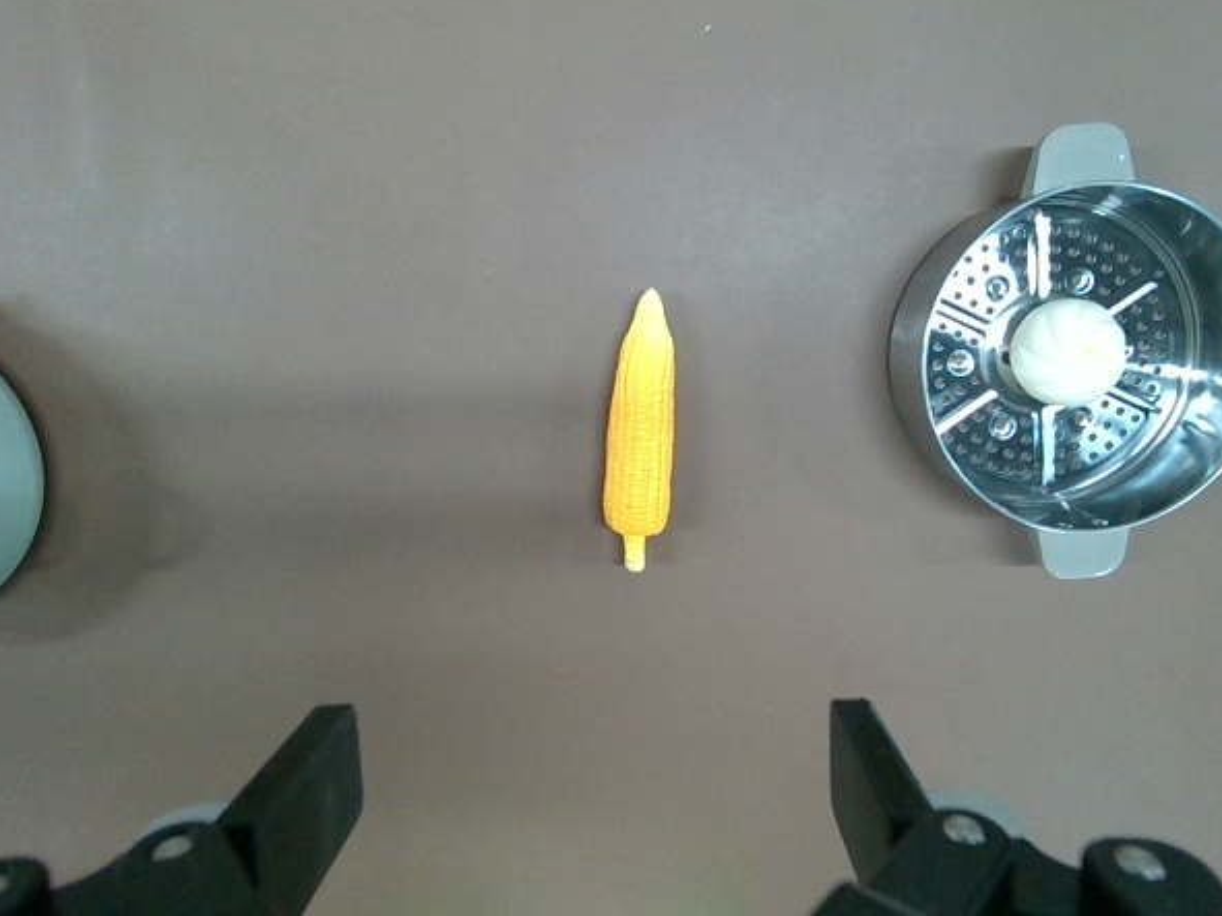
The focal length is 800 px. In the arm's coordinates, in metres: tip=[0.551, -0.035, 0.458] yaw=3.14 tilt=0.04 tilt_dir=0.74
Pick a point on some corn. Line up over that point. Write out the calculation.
Corn: pixel (637, 460)
Going straight down, the gripper lands at: (645, 423)
Offset right in the picture ≈ -0.006 m
Offset up in the picture ≈ -0.027 m
Picture right, in the arm's axes = (cos(yaw), sin(yaw)) = (cos(3.14), sin(3.14)) = (-1.000, 0.002)
Picture up, in the arm's axes = (-sin(yaw), cos(yaw)) = (-0.002, -1.000)
Move = offset right * picture right + offset up * picture up = -0.006 * (-1.000, 0.002) + (-0.027) * (-0.002, -1.000) = (0.006, 0.027) m
Target = tip + move = (0.551, -0.035) + (0.006, 0.027) = (0.557, -0.008) m
Length of the move = sqrt(0.006^2 + 0.027^2) = 0.028 m
Lined up already (within 0.02 m)? 0.028 >= 0.02, so no
